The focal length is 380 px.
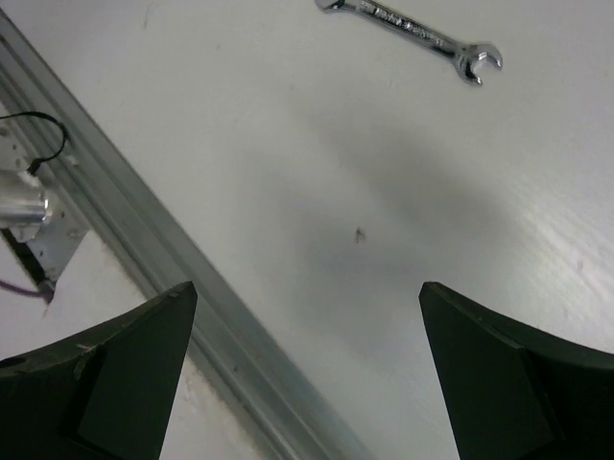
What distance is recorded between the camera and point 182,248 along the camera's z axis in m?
0.361

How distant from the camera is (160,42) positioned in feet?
1.180

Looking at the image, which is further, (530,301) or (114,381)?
(530,301)

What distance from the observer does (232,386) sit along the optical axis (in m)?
0.338

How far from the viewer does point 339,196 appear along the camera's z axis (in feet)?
0.939

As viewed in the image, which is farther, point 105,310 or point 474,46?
point 105,310

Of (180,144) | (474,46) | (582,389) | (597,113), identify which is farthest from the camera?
(180,144)

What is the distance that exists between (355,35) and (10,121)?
43.8 centimetres

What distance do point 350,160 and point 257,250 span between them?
0.108 m

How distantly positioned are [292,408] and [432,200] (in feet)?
0.665

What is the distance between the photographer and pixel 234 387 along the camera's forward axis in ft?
1.105

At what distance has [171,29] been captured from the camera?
35.4 centimetres

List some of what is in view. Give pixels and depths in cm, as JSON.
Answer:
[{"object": "aluminium rail", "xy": [144, 249], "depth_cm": 38.6}]

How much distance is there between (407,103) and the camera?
26.4cm

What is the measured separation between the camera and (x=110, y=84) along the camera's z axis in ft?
1.279

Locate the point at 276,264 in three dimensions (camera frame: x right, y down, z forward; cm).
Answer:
(-2.9, 2.6, 31.0)

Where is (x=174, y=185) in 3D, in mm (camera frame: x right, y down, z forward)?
(-130, -45, 355)

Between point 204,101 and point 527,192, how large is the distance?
0.270 meters
